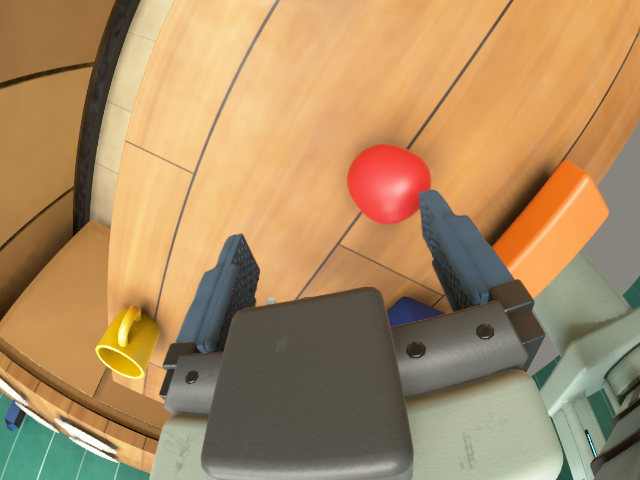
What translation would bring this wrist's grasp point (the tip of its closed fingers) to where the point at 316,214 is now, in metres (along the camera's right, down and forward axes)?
(-0.010, -0.017, 0.074)

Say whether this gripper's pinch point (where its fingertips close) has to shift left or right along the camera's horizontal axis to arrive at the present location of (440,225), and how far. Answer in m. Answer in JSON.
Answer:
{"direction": "right", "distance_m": 0.043}

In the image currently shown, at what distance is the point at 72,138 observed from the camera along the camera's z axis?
835 mm

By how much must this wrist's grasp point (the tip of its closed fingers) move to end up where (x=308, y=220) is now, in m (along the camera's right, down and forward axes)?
(-0.017, -0.012, 0.077)

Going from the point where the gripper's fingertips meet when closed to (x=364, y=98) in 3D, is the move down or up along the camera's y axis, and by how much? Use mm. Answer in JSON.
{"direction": "up", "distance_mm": 92}

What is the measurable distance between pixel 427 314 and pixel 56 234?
1.50m

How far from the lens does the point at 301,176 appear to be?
21.5cm

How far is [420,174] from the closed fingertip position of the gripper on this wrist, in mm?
63

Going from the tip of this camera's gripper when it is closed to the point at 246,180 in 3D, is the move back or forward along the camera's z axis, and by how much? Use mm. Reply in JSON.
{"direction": "forward", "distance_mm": 58}

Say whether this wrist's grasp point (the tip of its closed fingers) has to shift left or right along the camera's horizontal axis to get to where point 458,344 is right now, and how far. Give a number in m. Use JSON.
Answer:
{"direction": "right", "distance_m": 0.025}

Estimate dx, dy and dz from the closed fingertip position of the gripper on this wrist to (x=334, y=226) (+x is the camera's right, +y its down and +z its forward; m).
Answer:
(0.004, -0.008, 0.080)

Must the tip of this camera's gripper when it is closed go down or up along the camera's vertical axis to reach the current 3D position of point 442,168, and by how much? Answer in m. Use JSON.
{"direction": "up", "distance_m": 0.051}

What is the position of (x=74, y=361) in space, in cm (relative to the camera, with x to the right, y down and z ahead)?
(-82.0, 40.6, 68.7)

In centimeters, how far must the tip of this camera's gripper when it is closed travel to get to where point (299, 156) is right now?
7.7

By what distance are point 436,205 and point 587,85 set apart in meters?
0.21

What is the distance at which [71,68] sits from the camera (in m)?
0.64

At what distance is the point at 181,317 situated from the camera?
1.008 ft

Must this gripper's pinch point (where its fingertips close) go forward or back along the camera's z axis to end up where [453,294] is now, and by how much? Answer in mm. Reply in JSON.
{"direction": "back", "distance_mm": 45}

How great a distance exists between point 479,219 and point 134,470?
185.2 centimetres

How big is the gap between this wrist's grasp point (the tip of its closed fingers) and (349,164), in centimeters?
7.4
